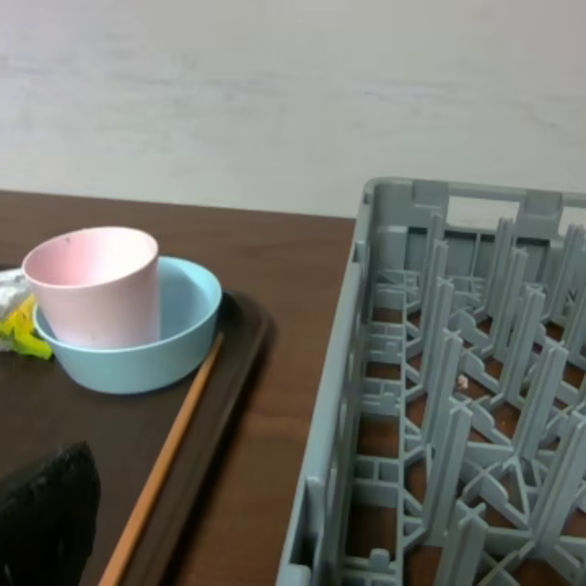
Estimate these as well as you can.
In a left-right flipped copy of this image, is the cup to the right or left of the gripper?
right
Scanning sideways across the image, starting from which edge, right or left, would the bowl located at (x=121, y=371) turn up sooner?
left
